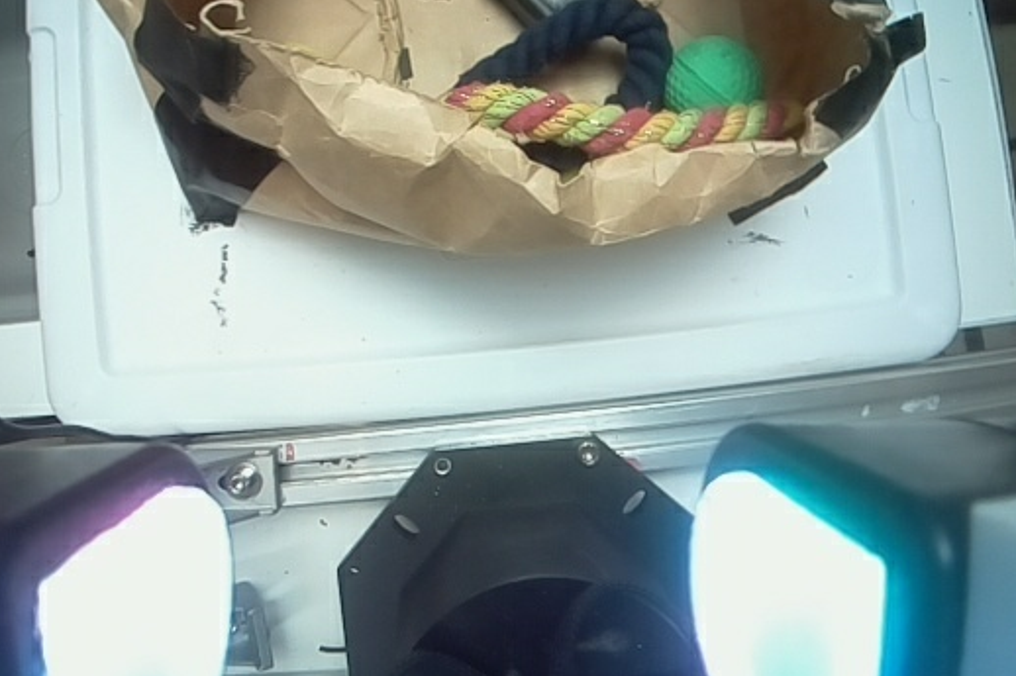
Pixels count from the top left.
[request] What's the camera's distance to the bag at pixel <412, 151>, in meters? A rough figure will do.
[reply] 0.17m.
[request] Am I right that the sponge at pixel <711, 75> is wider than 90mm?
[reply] No.
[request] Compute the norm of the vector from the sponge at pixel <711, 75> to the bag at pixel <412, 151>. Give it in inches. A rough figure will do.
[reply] 6in.
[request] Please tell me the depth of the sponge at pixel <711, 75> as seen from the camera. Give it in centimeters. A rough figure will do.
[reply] 25cm.
